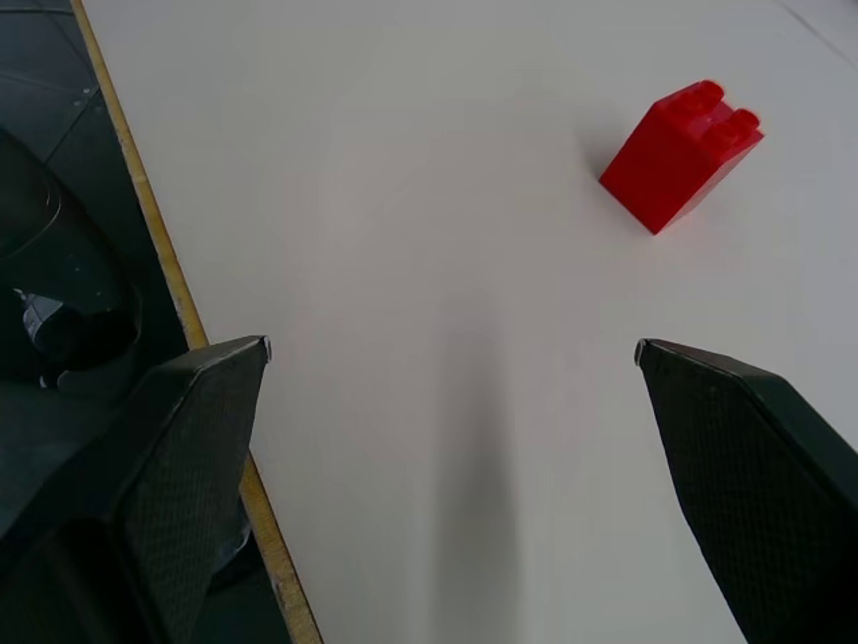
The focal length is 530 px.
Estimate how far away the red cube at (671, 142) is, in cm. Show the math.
Real size ≈ 3.2 cm
Endpoints: (645, 116), (714, 185)
Size in the image = √((714 - 645)² + (185 - 116)²) = 98 px
Depth = focal length · real size / size in the image = 530 · 3.2 / 98 = 17.3 cm
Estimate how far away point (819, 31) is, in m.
0.283
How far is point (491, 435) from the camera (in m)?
0.142
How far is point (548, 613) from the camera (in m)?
0.122
